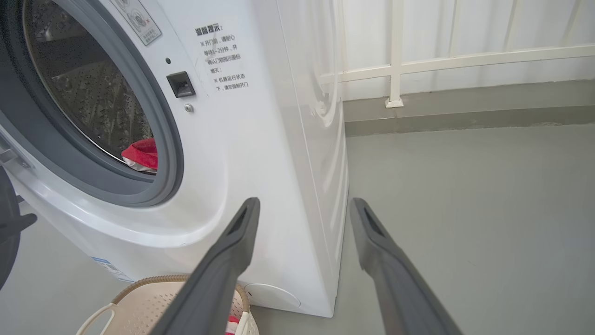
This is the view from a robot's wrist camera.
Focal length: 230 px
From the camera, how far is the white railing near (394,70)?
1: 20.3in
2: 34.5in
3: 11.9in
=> 2
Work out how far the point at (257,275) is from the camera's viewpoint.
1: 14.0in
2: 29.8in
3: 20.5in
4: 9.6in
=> 1
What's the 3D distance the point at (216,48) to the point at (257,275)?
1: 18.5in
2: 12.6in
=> 2
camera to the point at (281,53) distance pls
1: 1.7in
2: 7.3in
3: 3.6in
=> 2
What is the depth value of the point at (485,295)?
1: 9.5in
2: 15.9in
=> 2
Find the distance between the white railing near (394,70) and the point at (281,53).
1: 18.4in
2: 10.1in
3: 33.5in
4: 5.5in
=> 3
